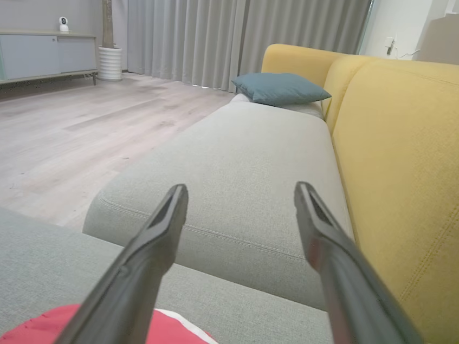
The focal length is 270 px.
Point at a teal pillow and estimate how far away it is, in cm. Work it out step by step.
Location: (277, 90)
Edge pixels: (239, 89), (323, 89)
Size in the image = 323 - 239 = 84 px
Actual size ~ 49.1 cm
Distance = focal length * actual size / size in the image = 270 * 49.1 / 84 = 157.8 cm
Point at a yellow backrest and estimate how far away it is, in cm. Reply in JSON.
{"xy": [457, 137], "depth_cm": 34.9}
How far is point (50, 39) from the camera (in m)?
2.192
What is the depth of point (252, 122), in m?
1.067
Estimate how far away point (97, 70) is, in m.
2.814
